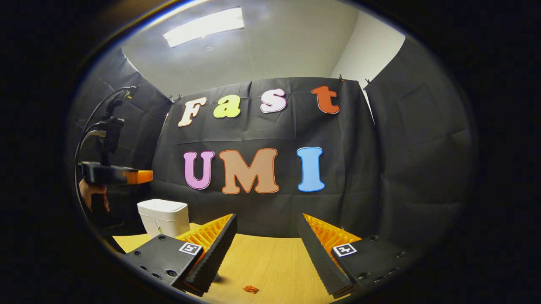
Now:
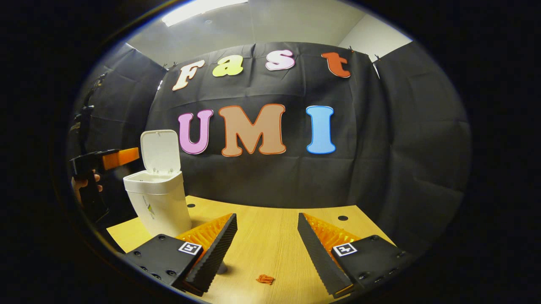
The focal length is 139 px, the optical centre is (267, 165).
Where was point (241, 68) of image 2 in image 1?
[239, 110]
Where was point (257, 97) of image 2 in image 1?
[252, 141]
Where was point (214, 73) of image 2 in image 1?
[214, 114]
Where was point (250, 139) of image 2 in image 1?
[246, 180]
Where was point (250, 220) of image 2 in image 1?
[245, 246]
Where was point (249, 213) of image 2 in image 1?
[245, 240]
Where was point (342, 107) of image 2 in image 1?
[331, 145]
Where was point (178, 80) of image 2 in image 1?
[183, 116]
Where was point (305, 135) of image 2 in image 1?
[296, 176]
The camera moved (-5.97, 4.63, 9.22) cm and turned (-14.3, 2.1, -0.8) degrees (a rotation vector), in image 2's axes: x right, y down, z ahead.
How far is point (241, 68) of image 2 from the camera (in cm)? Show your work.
Match in image 1: (239, 110)
Lens distortion: too large to triangulate
Depth ≈ 69.6 cm
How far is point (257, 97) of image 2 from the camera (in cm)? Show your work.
Match in image 1: (252, 141)
Lens distortion: too large to triangulate
Depth ≈ 67.8 cm
